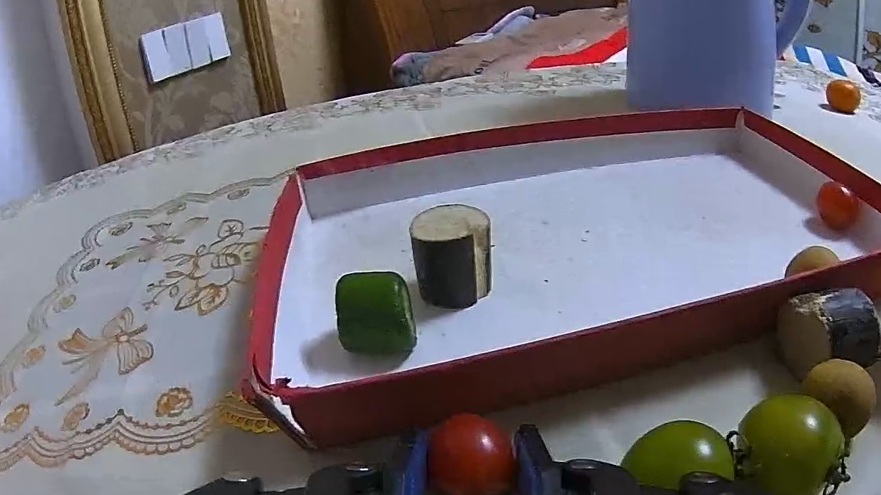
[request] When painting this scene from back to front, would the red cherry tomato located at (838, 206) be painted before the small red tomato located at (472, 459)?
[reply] Yes
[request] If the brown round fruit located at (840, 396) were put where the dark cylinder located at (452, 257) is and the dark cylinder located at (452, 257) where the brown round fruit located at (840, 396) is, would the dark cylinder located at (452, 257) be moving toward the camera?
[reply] Yes
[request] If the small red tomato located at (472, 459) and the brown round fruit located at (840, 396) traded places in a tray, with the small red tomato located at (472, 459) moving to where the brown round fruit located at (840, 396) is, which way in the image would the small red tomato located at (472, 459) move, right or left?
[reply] Right
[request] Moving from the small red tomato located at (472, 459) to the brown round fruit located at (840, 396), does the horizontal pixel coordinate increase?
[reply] Yes
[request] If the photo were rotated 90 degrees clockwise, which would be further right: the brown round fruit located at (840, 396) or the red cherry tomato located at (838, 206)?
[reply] The red cherry tomato
